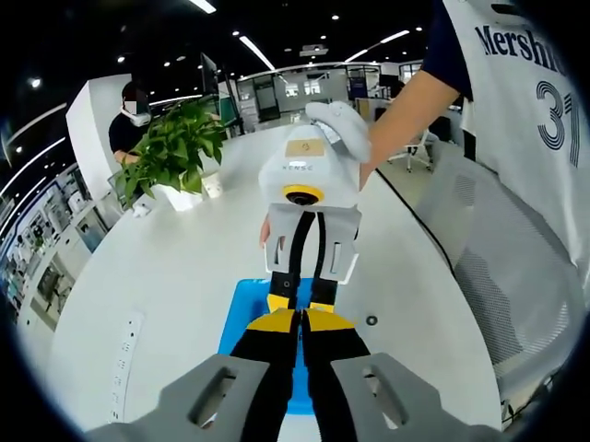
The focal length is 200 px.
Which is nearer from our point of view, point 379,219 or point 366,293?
point 366,293

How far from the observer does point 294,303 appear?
0.551ft

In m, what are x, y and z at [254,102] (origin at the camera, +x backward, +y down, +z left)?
(-5.012, -3.651, 1.324)

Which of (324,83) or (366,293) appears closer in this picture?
(366,293)

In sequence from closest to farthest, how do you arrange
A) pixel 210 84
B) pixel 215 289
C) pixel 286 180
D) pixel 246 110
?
pixel 286 180 < pixel 215 289 < pixel 210 84 < pixel 246 110

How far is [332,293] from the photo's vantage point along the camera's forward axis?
0.16 m

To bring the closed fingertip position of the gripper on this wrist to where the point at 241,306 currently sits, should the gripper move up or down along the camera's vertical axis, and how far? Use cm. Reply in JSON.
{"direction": "down", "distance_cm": 5.5}

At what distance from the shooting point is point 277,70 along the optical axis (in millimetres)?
4413

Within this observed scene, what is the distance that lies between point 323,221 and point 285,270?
56 millimetres

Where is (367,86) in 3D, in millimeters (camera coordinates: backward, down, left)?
(-4481, -4063, -2046)

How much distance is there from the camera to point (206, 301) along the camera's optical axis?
0.29 m

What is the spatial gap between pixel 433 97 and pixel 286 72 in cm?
604.9

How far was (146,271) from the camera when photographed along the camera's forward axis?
1.201ft

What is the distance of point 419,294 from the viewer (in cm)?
23.5

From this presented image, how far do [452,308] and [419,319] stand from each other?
2.36 inches

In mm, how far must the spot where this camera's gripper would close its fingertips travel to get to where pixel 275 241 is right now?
82

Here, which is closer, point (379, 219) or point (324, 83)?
point (379, 219)

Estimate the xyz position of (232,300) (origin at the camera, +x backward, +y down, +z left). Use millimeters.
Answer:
(-227, 101, 85)

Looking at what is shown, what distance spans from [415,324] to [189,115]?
2.351 feet

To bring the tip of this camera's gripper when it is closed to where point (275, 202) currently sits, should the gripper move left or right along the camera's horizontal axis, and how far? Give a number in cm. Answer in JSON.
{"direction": "left", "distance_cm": 2.1}

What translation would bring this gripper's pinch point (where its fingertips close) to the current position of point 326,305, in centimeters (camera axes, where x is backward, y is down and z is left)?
(-4.1, 1.3, -2.1)

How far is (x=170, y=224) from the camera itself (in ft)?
1.72

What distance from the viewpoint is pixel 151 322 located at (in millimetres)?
250

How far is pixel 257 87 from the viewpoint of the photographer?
4.75m

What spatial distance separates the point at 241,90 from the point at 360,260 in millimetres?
6315

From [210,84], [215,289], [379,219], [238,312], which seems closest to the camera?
[238,312]

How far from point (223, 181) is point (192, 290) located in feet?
1.63
